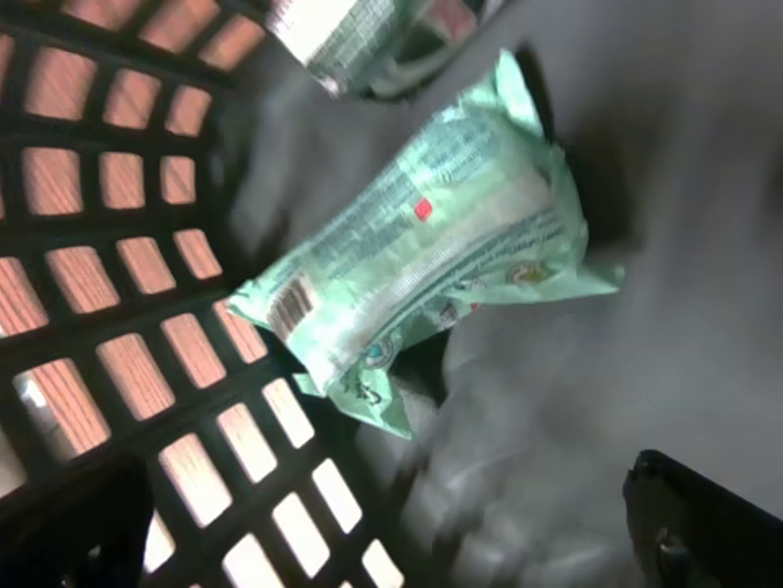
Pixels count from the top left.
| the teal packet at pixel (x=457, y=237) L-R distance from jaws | 2.1 centimeters right. |
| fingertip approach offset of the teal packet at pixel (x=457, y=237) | 7.0 centimeters. |
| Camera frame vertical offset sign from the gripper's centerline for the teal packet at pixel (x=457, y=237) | Up. |
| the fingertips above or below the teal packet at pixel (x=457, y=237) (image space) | Below. |
